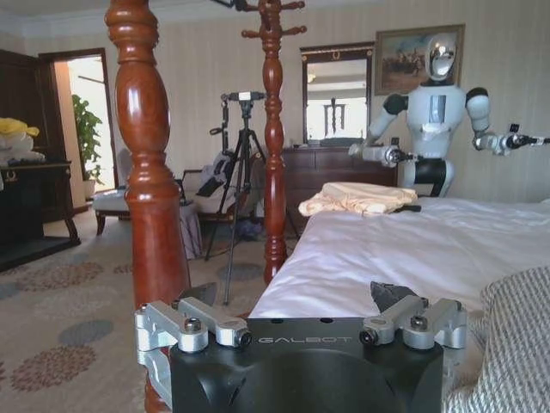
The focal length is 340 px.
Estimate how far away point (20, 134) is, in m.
2.777
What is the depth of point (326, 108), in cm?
353.1
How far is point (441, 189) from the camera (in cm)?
197.7
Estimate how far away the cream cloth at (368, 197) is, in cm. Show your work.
Physical span ≈ 47.5 cm
Opposite edges: (307, 199), (416, 196)
Span in pixels = √((416 − 307)² + (199 − 196)²) = 109 px
Distance from the camera = focal length × physical span ÷ span in pixels = 340 × 47.5 ÷ 109 = 148.2 cm
